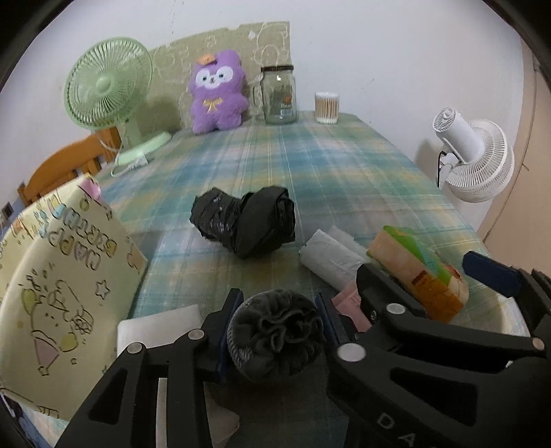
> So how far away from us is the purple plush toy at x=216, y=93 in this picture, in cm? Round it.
37 cm
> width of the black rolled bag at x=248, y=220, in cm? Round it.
5 cm
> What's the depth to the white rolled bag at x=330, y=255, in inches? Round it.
5 in
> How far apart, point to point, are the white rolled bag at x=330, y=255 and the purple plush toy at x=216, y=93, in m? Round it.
0.44 m
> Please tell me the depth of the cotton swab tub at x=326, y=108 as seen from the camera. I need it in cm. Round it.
39 cm
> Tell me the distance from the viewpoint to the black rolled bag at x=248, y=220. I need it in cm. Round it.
14 cm
